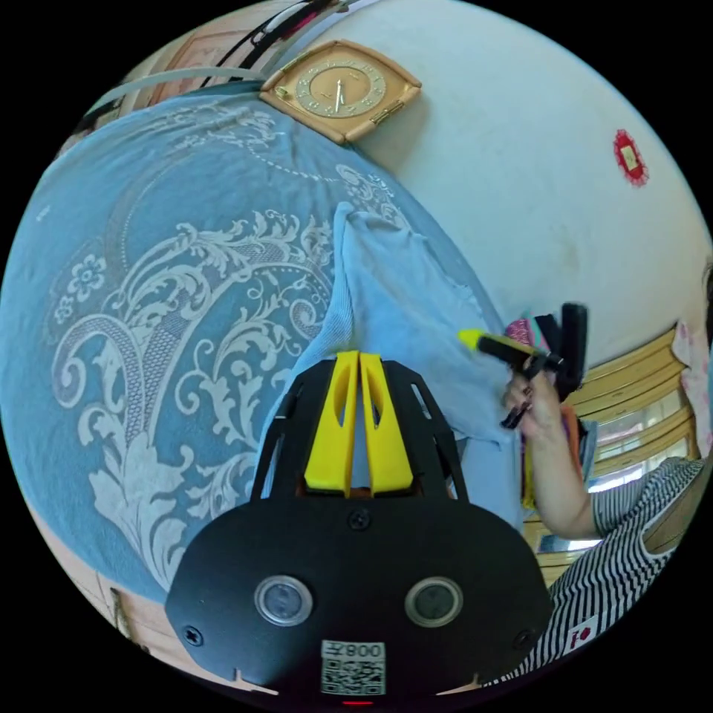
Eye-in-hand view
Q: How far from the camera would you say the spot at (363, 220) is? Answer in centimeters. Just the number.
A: 35.8
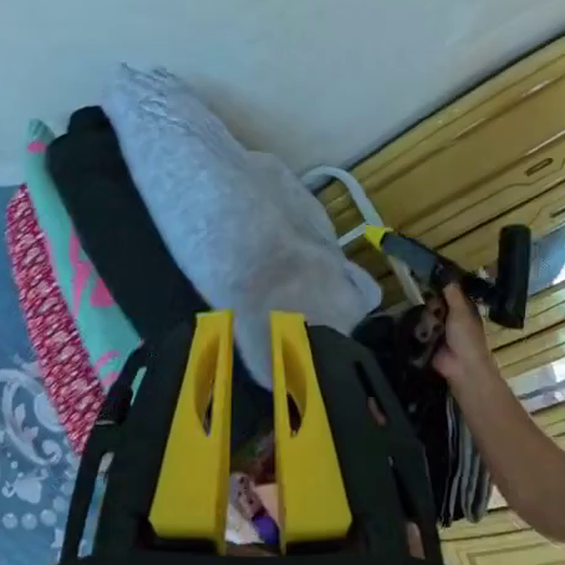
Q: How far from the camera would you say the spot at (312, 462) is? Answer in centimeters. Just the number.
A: 7.1
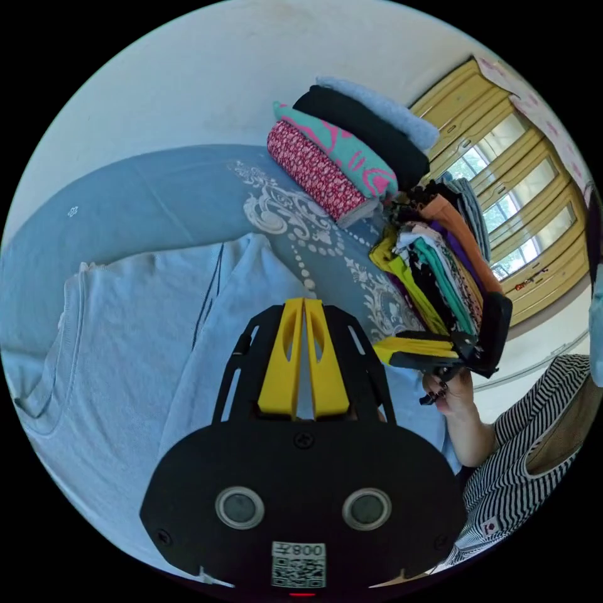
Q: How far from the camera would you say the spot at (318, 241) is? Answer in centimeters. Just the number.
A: 39.9
